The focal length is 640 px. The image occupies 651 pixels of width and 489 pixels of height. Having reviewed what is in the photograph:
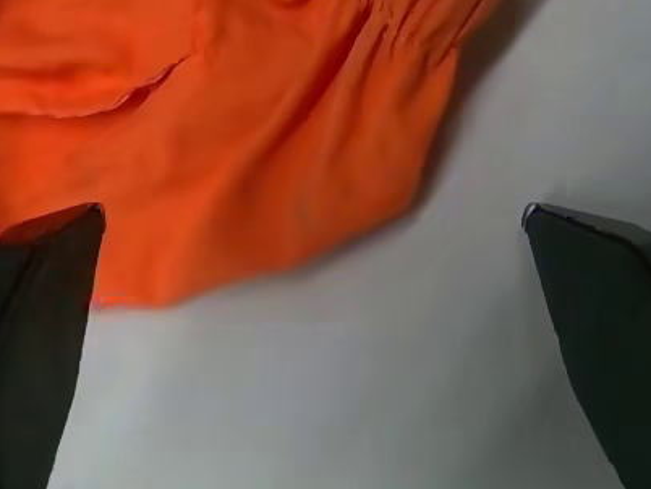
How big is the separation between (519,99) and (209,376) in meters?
0.078

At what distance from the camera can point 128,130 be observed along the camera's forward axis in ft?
0.468

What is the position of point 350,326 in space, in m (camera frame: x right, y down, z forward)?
(0.004, 0.015, 0.118)

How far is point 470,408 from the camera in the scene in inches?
4.17

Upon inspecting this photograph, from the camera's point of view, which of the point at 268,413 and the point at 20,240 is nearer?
the point at 20,240

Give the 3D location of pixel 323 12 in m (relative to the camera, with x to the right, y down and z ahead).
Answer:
(-0.001, -0.046, 0.122)

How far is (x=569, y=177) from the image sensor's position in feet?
0.352

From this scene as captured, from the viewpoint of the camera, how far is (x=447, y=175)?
115 millimetres

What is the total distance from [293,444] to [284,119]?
2.38 inches

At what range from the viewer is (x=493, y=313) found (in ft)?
0.355

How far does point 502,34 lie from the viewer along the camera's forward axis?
0.116 m

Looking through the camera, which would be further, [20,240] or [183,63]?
[183,63]

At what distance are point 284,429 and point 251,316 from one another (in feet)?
0.072

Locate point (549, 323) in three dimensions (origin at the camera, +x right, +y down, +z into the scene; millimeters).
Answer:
(35, 12, 105)

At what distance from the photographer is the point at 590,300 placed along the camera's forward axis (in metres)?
0.089

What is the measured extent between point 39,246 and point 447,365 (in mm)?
67

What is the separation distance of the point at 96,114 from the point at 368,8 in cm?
7.9

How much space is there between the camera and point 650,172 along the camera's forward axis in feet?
0.339

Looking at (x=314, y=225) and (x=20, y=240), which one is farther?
(x=314, y=225)

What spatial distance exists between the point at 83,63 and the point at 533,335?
0.389 ft

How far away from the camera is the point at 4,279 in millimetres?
69
